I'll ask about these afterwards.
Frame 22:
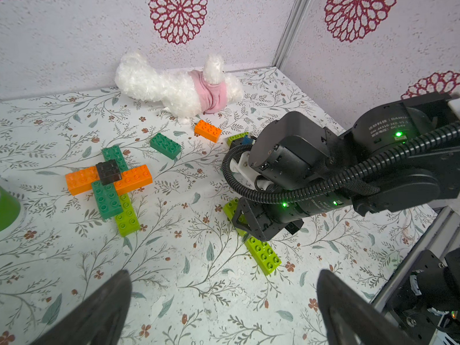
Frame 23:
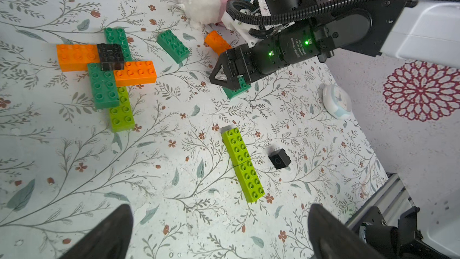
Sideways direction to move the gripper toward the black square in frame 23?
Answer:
left
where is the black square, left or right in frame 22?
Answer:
left
